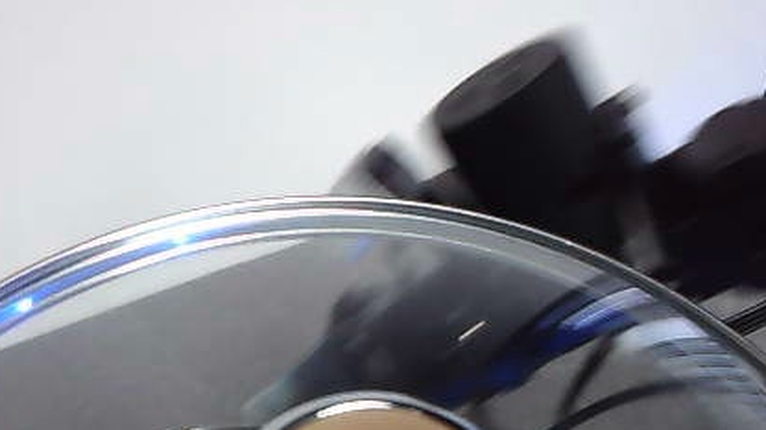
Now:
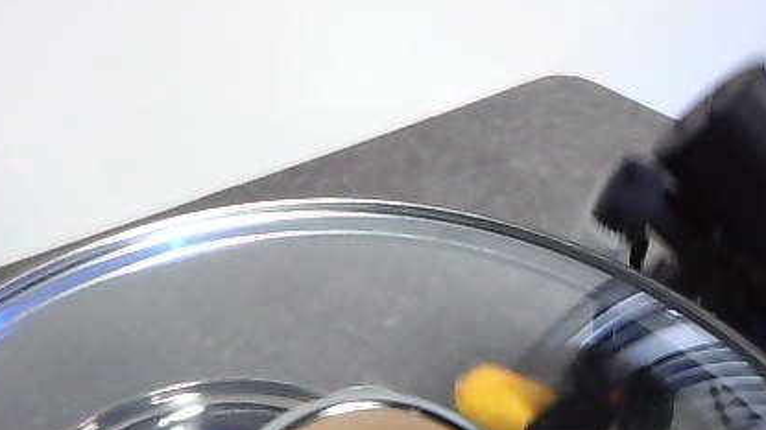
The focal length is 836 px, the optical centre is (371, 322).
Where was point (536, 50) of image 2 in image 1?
hidden
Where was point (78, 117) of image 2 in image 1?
[90, 189]
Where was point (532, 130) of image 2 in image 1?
hidden
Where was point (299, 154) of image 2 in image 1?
hidden
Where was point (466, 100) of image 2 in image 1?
hidden
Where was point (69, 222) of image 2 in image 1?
hidden
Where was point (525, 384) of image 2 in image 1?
hidden
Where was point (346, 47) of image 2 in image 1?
[341, 118]
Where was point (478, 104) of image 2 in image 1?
hidden
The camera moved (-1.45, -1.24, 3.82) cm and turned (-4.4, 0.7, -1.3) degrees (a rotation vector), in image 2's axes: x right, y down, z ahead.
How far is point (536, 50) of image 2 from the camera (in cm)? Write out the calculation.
Match in image 1: hidden, so can't triangulate
Depth by eye ≈ 120.9 cm
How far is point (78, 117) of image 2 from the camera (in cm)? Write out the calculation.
Match in image 1: (90, 189)
Lens distortion: small
With the camera's turn undone = (90, 189) rotated by (4.4, -0.7, 1.3) degrees = (78, 115)
Shift in y = 115 - 117 = -2 px, too small to triangulate
Depth by eye ≈ 81.2 cm
